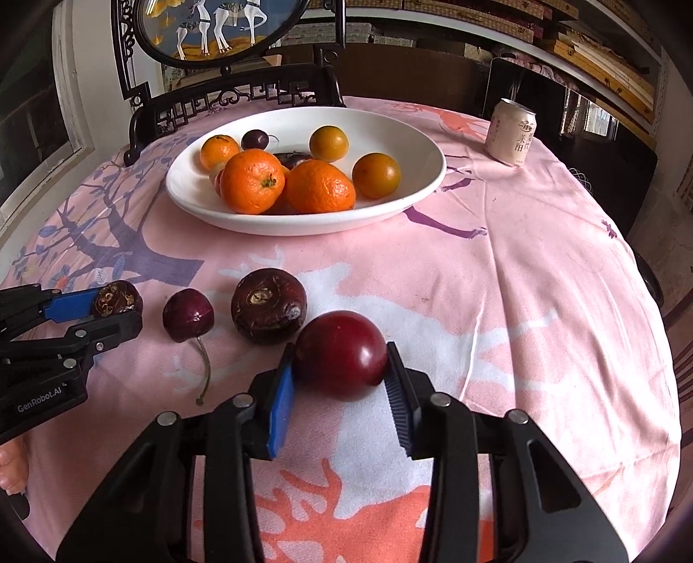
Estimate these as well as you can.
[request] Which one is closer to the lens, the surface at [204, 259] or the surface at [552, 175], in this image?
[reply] The surface at [204, 259].
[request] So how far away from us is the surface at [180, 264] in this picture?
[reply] 16.4 cm.
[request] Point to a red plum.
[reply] [340, 353]
